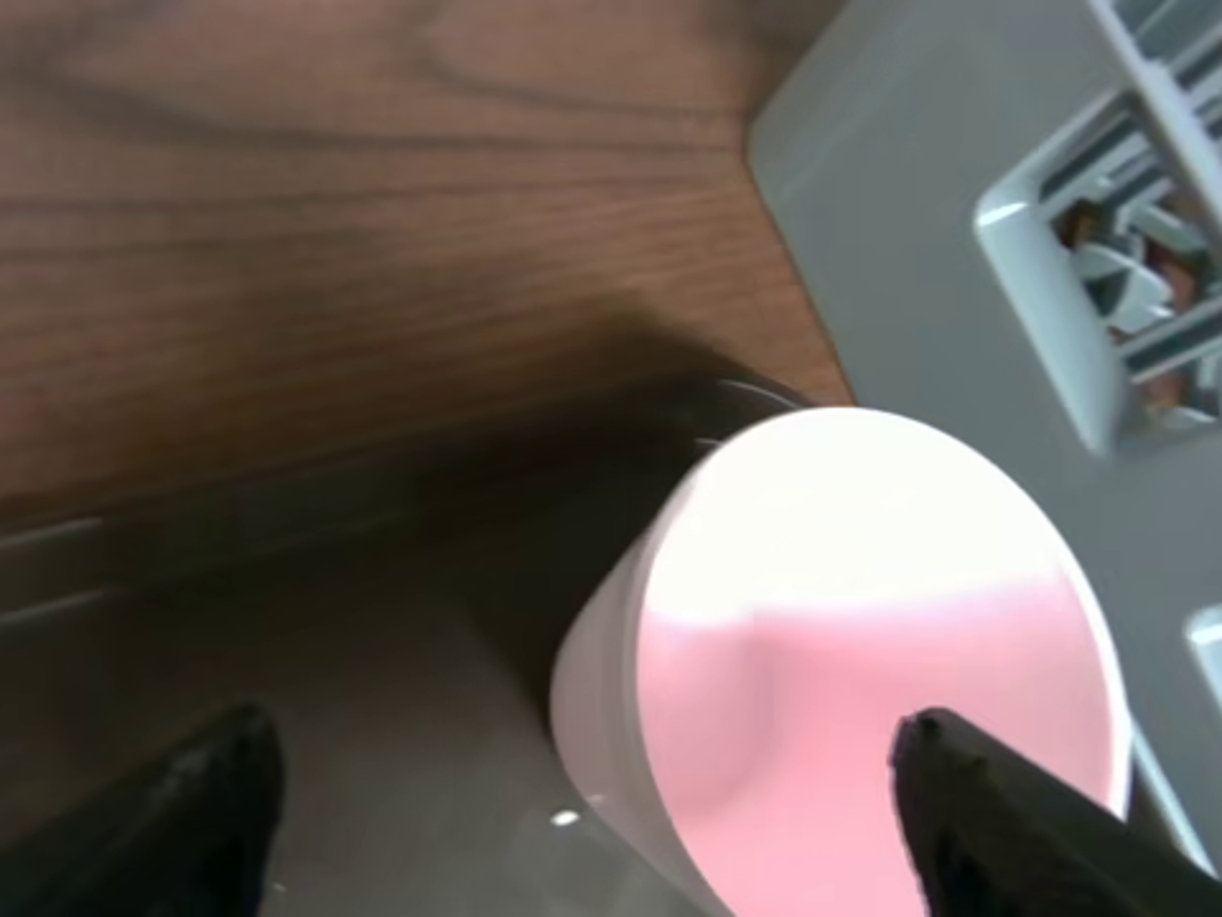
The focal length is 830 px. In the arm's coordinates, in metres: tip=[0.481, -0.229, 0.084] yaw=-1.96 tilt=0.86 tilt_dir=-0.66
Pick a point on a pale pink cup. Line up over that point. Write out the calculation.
Pale pink cup: at (849, 587)
Where the gripper would land: (472, 760)
Offset right in the image ≈ 0.057 m
Offset up in the image ≈ 0.030 m
Image right, in the arm's axes = (cos(yaw), sin(yaw)) = (cos(-1.96), sin(-1.96)) = (-0.379, -0.925)
Image up, in the arm's axes = (-sin(yaw), cos(yaw)) = (0.925, -0.379)
Move = offset right × image right + offset up × image up = 0.057 × (-0.379, -0.925) + 0.030 × (0.925, -0.379) = (0.006, -0.064) m
New position = tip + move = (0.481, -0.229) + (0.006, -0.064) = (0.487, -0.293) m
Length of the move = √(0.006² + (-0.064)²) = 0.064 m
Lined up to begin with (within 0.02 m)? 0.064 ≥ 0.02, so no
